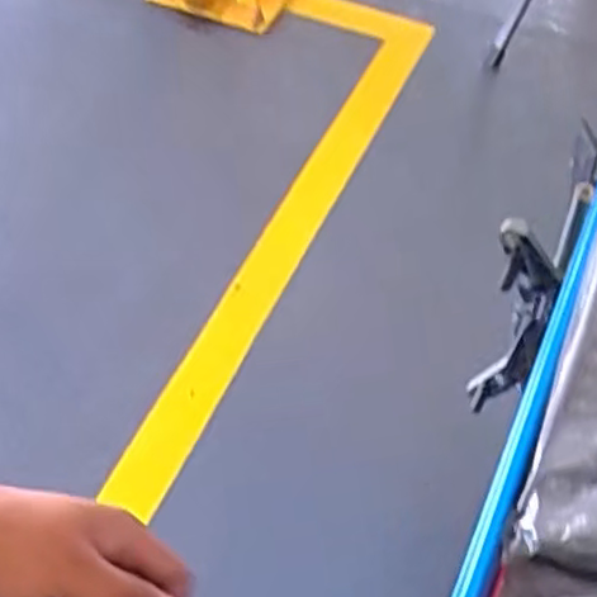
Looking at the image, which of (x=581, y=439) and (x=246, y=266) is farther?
(x=246, y=266)

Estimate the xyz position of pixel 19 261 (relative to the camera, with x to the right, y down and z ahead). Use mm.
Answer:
(-586, -70, 1945)

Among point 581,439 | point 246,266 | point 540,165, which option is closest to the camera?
point 581,439

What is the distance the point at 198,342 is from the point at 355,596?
1.910 ft

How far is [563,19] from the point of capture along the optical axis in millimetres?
2472

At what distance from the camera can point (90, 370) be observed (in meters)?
1.839

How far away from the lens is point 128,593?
411mm

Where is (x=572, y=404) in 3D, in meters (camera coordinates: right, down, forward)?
(0.173, 0.066, 0.527)

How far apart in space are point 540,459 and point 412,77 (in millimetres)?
1872

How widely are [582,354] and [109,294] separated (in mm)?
1490

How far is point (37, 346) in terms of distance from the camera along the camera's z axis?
72.94 inches

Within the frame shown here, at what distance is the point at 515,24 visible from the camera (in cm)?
224.2

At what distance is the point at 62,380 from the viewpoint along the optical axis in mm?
1835

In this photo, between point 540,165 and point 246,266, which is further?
point 540,165

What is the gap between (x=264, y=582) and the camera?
63.17 inches

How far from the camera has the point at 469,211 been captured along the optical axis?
199.8 centimetres

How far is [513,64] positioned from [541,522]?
1.937 meters

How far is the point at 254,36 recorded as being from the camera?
7.696 ft

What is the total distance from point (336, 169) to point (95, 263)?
566mm

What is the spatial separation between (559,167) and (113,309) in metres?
1.054

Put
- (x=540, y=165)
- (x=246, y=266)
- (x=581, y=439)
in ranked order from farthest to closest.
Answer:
1. (x=540, y=165)
2. (x=246, y=266)
3. (x=581, y=439)

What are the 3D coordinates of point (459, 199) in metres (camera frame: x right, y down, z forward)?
(0.376, -0.227, 2.024)
